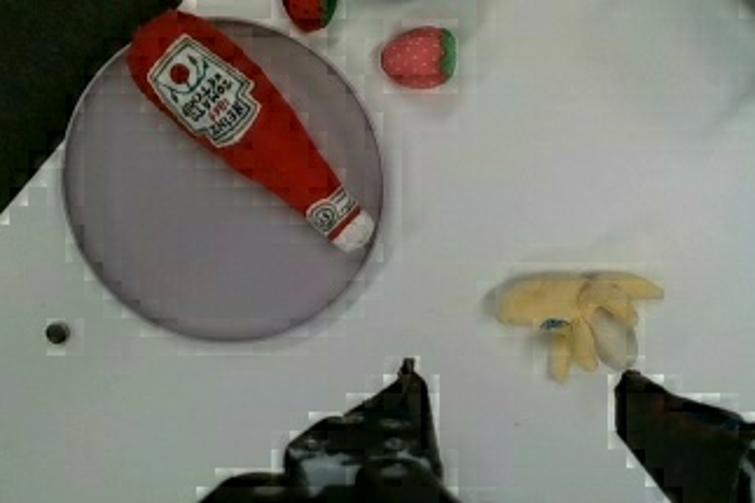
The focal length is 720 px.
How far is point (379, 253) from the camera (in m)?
0.595
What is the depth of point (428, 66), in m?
0.575
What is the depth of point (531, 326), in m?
0.594
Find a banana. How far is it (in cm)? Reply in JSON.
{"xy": [578, 309], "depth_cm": 58.7}
